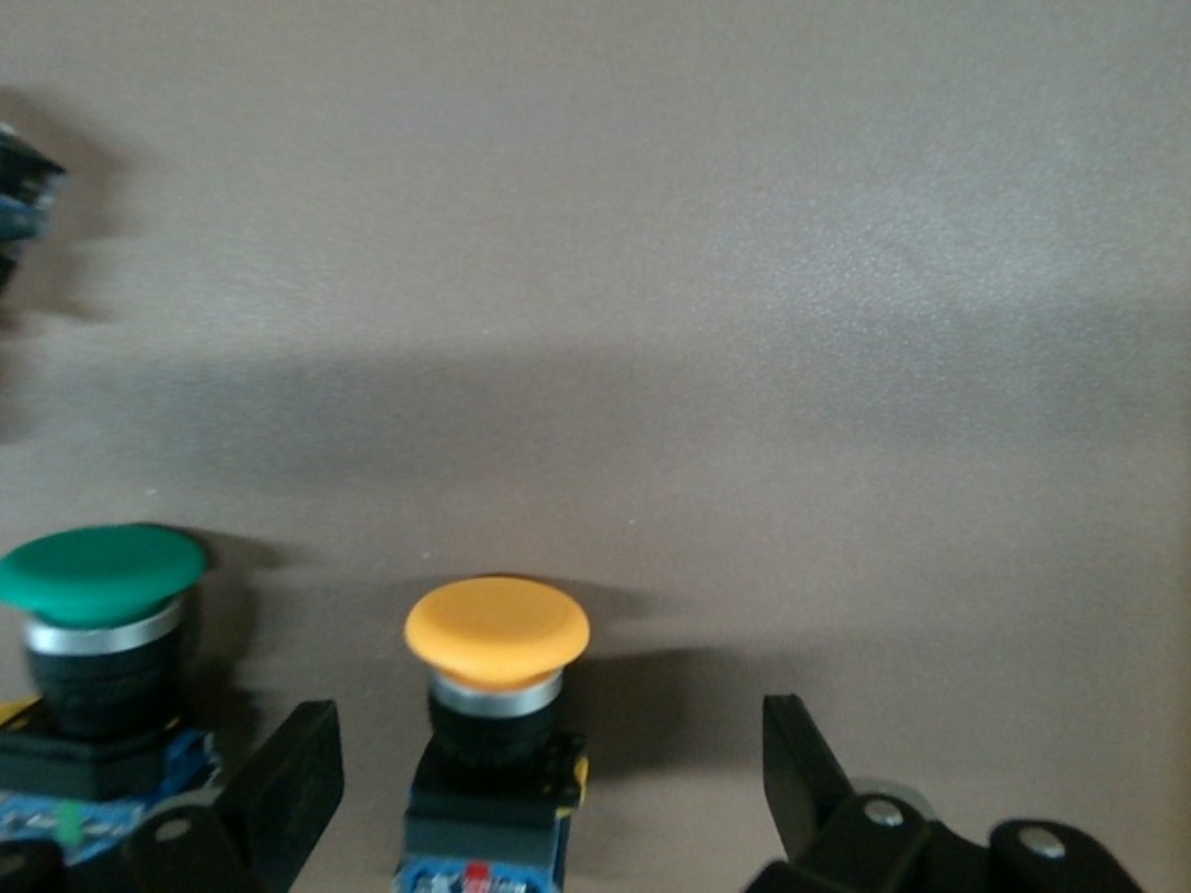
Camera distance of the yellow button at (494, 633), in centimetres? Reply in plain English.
The depth of the yellow button at (494, 633) is 15 cm.

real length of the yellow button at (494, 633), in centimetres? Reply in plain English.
The actual length of the yellow button at (494, 633) is close to 4 cm.

